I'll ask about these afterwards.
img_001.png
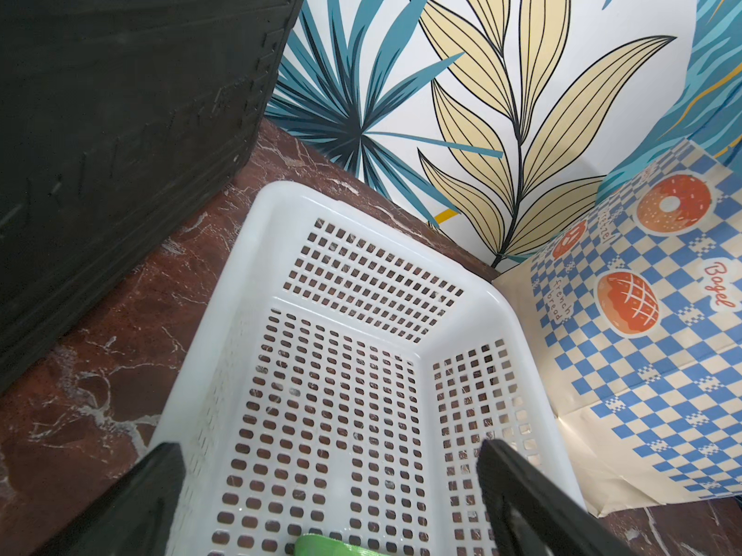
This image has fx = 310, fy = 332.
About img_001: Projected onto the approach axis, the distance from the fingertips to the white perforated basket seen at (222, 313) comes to 73 millimetres.
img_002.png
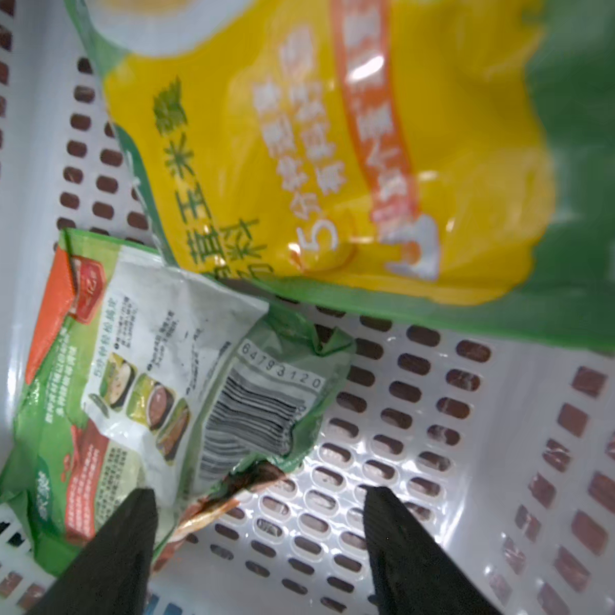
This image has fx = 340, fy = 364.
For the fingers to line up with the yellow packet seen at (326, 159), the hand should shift 11 millimetres to the right.
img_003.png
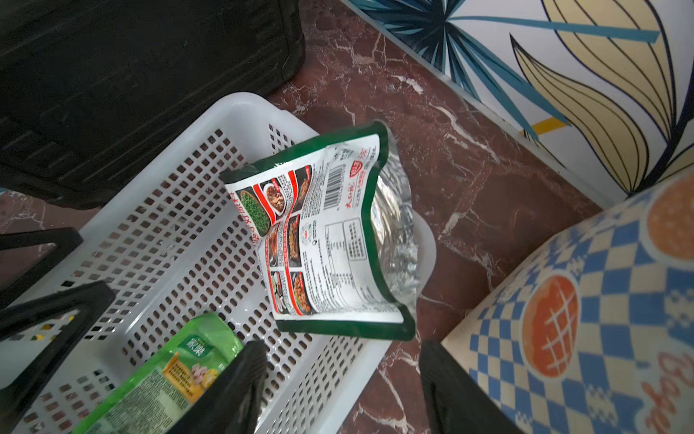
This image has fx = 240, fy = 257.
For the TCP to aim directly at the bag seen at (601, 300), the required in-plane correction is 117 millimetres to the right and 6 millimetres up.
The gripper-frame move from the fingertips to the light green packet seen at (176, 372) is 169 millimetres to the left, 159 millimetres down and 90 millimetres forward.
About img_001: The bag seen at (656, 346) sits 250 millimetres from the camera.
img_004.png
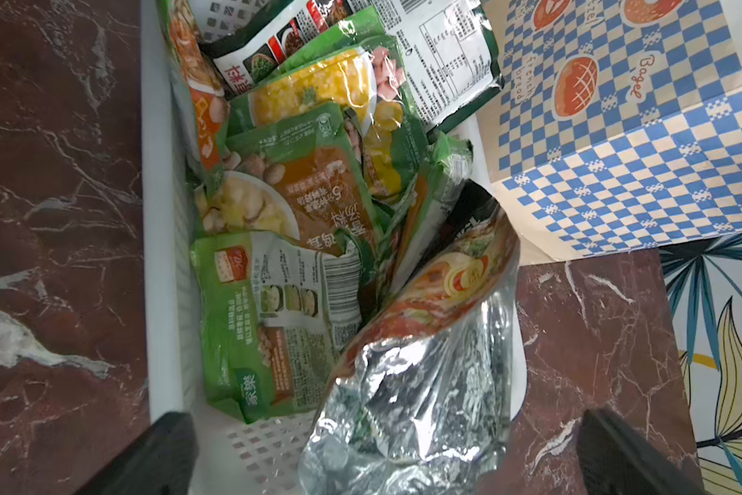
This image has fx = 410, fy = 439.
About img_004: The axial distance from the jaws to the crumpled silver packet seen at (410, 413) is 42 millimetres.
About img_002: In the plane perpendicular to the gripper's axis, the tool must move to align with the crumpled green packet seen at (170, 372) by 29 millimetres to the left and 17 millimetres up.
